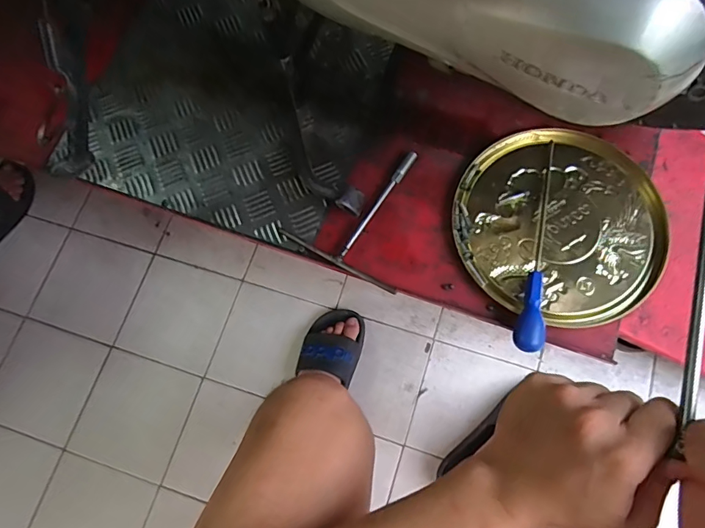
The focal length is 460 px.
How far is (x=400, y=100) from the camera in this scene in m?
0.652

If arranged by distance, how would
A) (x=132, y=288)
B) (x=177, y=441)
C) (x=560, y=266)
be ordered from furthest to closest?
1. (x=132, y=288)
2. (x=177, y=441)
3. (x=560, y=266)

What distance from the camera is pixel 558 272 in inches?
21.91

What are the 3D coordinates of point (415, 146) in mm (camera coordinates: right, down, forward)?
(88, -162, 627)

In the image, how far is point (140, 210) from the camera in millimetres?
979

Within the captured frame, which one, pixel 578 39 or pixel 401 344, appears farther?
pixel 401 344

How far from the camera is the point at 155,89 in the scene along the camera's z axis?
699 mm

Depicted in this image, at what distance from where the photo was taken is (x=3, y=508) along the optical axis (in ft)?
2.848

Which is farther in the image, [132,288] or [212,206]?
[132,288]

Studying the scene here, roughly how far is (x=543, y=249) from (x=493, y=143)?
16.3 cm

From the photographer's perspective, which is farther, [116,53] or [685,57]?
[116,53]

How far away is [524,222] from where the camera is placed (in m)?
0.581

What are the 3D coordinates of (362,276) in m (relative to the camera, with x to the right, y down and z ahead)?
(0.013, 0.016, 0.577)

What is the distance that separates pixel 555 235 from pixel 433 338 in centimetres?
36.8

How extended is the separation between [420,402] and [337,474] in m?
0.539

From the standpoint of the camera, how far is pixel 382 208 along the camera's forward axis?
60.3 cm

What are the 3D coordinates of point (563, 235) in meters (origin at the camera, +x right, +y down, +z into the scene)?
(0.268, -0.037, 0.570)

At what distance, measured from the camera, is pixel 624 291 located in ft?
1.779

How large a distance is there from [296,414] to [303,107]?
0.467 meters

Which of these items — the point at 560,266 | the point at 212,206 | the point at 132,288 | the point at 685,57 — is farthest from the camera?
the point at 132,288

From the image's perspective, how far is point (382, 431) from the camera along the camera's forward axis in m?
0.831

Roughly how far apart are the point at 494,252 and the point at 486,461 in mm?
330

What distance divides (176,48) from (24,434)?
765 mm
